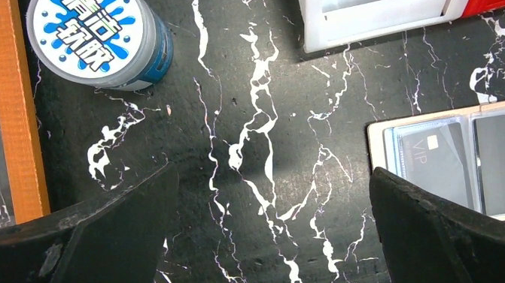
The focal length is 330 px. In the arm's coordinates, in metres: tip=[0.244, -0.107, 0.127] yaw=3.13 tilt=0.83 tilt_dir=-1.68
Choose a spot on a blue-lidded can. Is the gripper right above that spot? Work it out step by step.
Blue-lidded can: at (99, 35)
Spot straight below the gripper: (257, 147)
Error right in the image: about -0.092 m
Error up in the image: about 0.070 m
Image right, in the arm's axes = (cos(yaw), sin(yaw)) = (cos(3.13), sin(3.13)) = (-1.000, 0.012)
Image up, in the arm's axes = (-sin(yaw), cos(yaw)) = (-0.012, -1.000)
Move = error right * image right + error up * image up = -0.092 * (-1.000, 0.012) + 0.070 * (-0.012, -1.000) = (0.091, -0.071) m
Goal = tip + move = (0.244, -0.107) + (0.091, -0.071) = (0.335, -0.178) m
Distance to move = sqrt(0.091^2 + (-0.071)^2) = 0.115 m
Lined up (within 0.02 m)? 0.115 >= 0.02, so no
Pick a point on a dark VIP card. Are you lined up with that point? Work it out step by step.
Dark VIP card: at (433, 159)
Spot straight below the gripper: (257, 147)
Error right in the image: about 0.147 m
Error up in the image: about -0.011 m
Image right, in the arm's axes = (cos(yaw), sin(yaw)) = (cos(3.13), sin(3.13)) = (-1.000, 0.012)
Image up, in the arm's axes = (-sin(yaw), cos(yaw)) = (-0.012, -1.000)
Move = error right * image right + error up * image up = 0.147 * (-1.000, 0.012) + (-0.011) * (-0.012, -1.000) = (-0.147, 0.013) m
Goal = tip + move = (0.244, -0.107) + (-0.147, 0.013) = (0.097, -0.094) m
Distance to move = sqrt((-0.147)^2 + 0.013^2) = 0.148 m
Lined up (within 0.02 m)? 0.148 >= 0.02, so no
